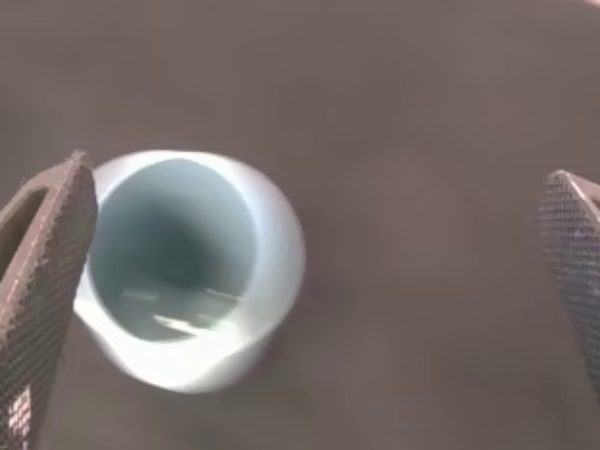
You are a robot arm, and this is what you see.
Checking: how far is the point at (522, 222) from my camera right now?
Approximately 13.7 inches.
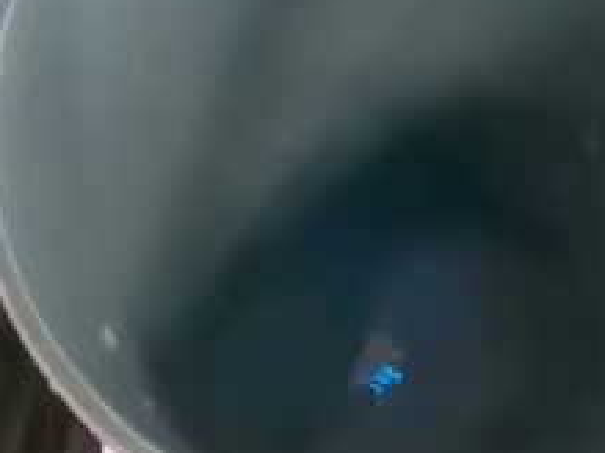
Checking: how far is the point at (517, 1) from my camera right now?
Approximately 4.4 inches.
